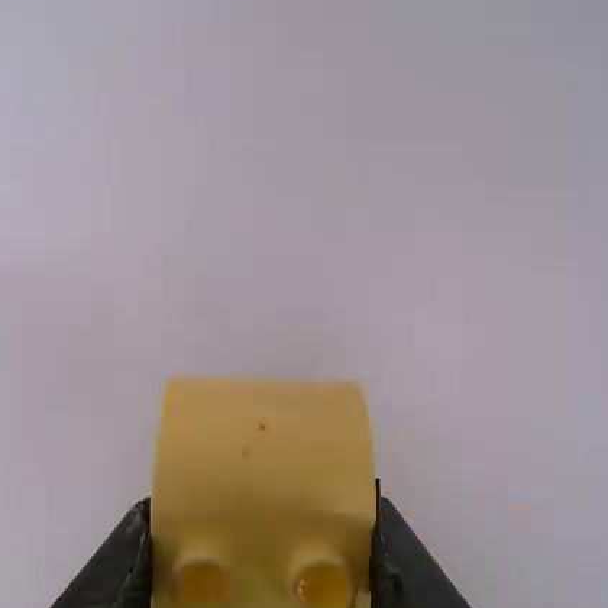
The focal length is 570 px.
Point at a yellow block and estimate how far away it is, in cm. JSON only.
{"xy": [264, 504], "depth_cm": 8.1}
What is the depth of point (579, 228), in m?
0.18
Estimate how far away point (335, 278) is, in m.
0.18
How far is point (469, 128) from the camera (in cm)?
18.2
